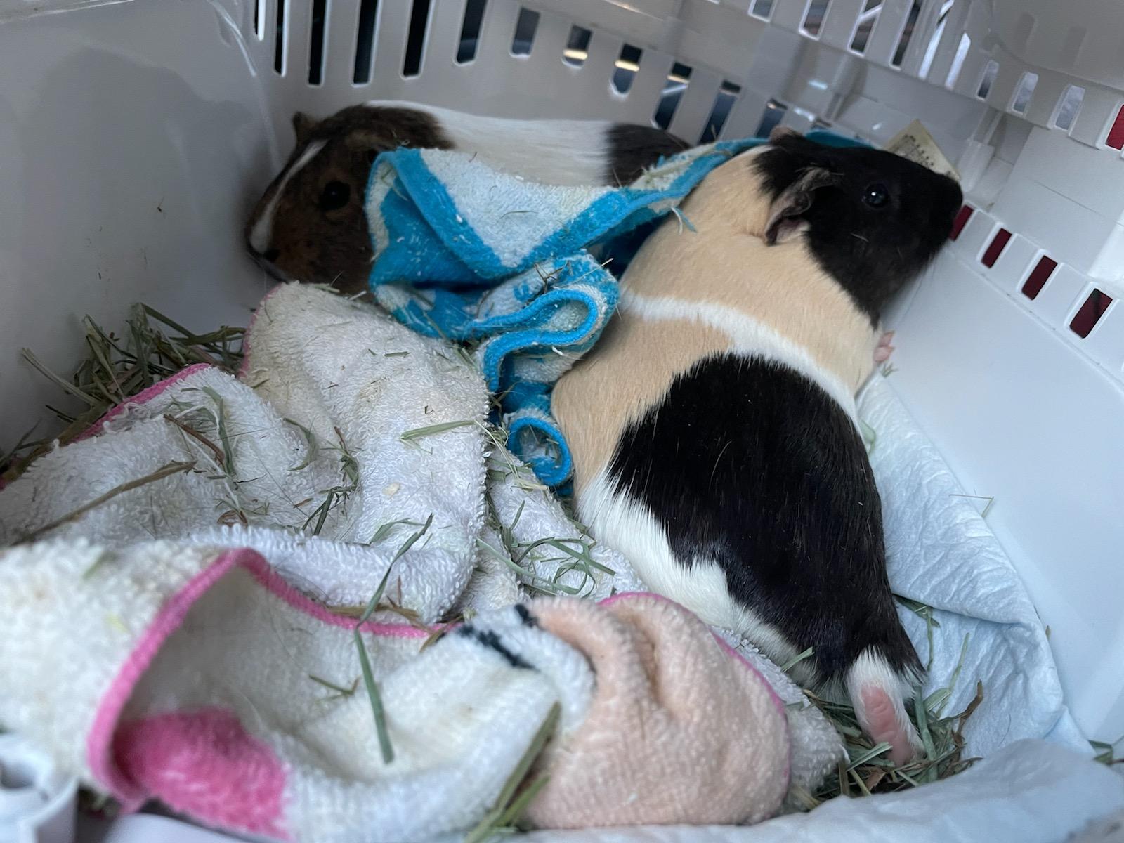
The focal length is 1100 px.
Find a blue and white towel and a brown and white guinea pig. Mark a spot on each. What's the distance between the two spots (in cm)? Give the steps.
Blue and white towel: at (518, 267), depth ≈ 46.6 cm
Brown and white guinea pig: at (763, 408), depth ≈ 40.0 cm
Difference in the image plane ≈ 11.0 cm
Depth difference = 46.6 − 40.0 = 6.6 cm
Straight-line distance = √(difference in the image plane² + depth difference²) = √(11.0² + 6.6²) = 12.8 cm
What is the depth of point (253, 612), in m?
0.296
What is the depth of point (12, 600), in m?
0.257
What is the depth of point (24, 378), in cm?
37.6
